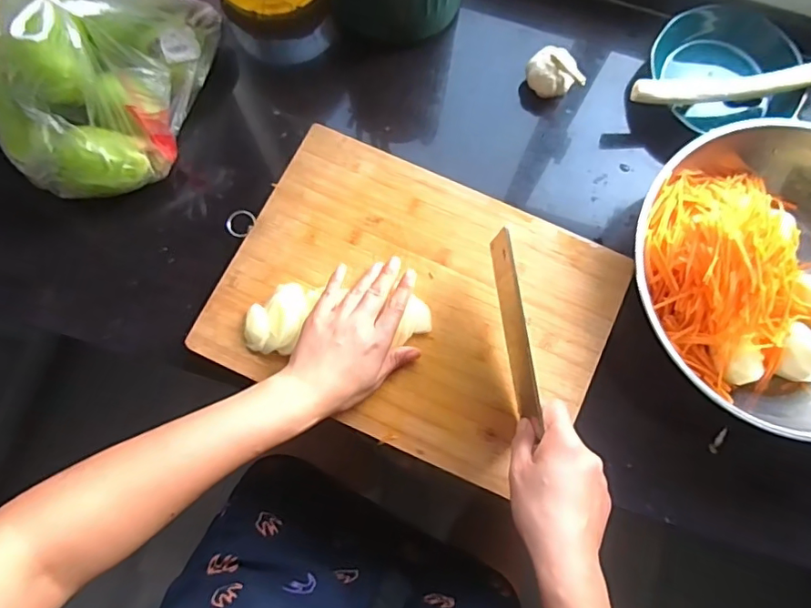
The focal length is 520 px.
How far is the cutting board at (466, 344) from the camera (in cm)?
52.0
